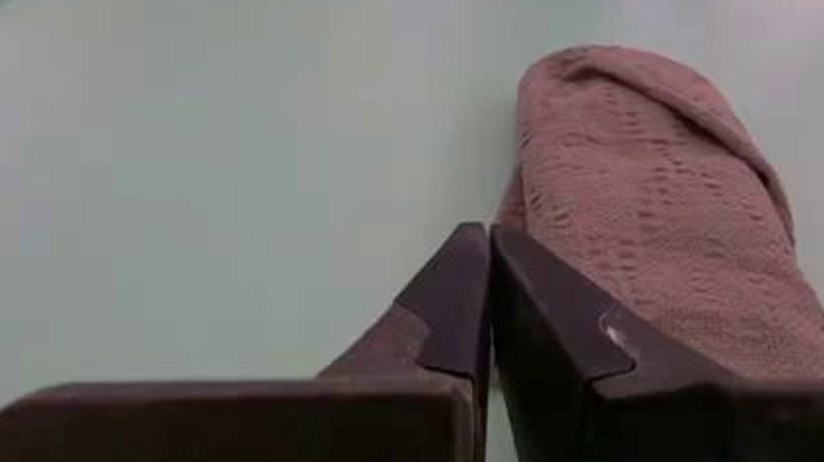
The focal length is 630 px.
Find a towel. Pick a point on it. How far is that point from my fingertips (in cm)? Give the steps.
Where the fingertips would meet: pixel (487, 256), depth ≈ 11.0 cm
Towel: pixel (655, 197), depth ≈ 23.5 cm
Ahead = object depth − fingertip depth = 23.5 − 11.0 = 12.5 cm
Right of the fingertips ≈ 7.5 cm
Down from the fingertips ≈ 0.0 cm
Total distance = √(ahead² + right² + down²) = √(12.5² + 7.5² + 0.0²) = 14.6 cm
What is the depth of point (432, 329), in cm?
6.9
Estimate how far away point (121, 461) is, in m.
0.037
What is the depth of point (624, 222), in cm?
22.5
